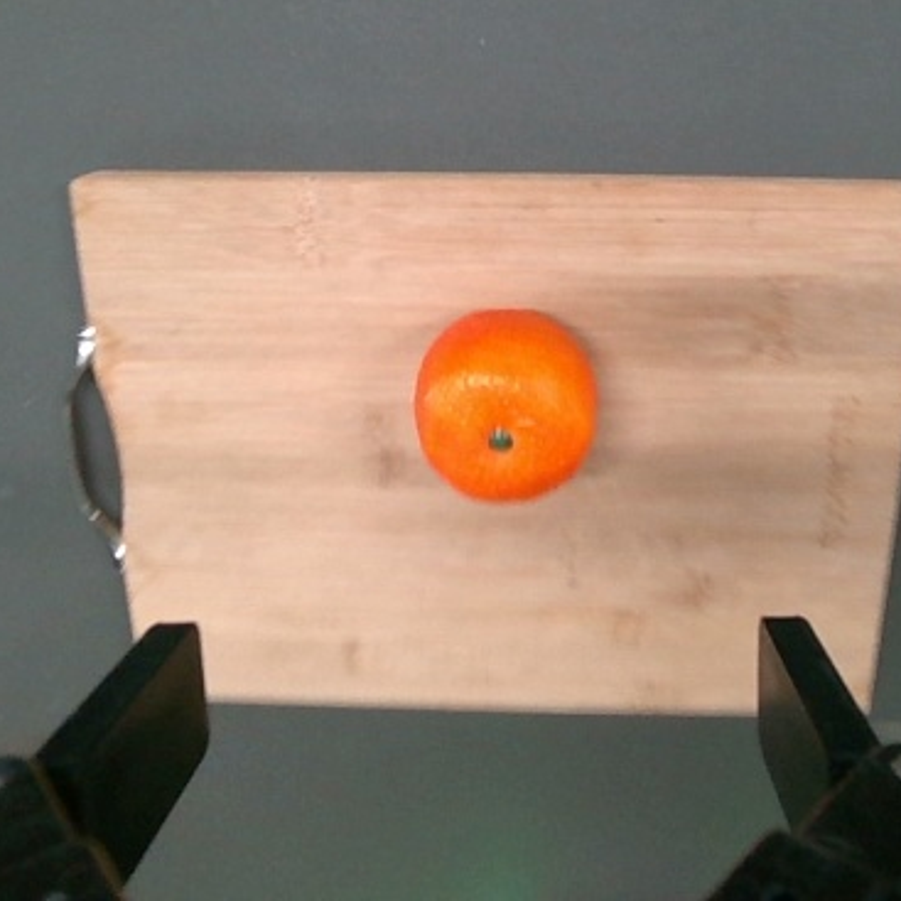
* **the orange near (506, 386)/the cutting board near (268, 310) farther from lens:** cutting board
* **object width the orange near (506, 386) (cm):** 6.3
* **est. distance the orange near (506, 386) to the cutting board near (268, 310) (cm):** 11.4
